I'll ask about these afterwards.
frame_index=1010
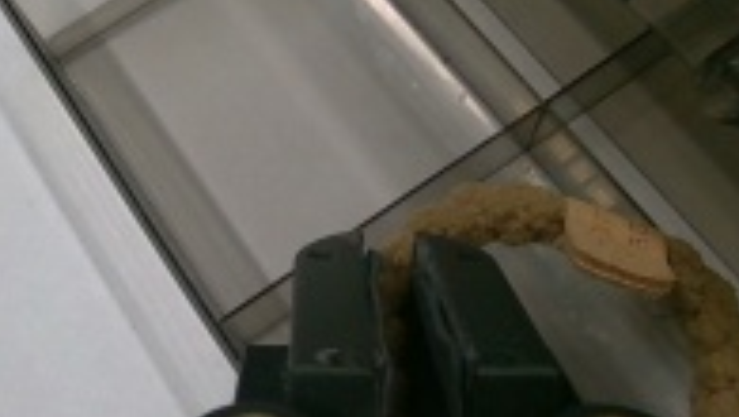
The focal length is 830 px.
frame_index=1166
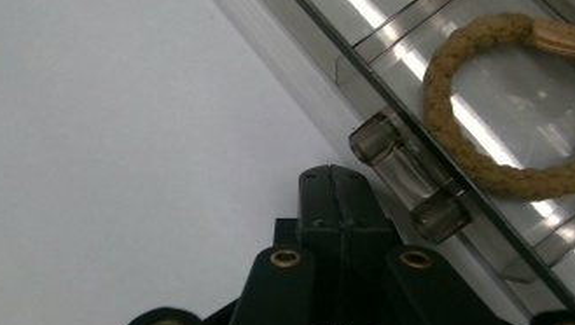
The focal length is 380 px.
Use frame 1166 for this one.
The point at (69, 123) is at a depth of 12.9 centimetres.
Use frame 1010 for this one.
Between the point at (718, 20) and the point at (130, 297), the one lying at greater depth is the point at (130, 297).
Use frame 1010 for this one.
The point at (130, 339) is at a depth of 14.6 centimetres.
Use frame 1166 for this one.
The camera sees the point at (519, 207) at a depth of 10.6 centimetres.
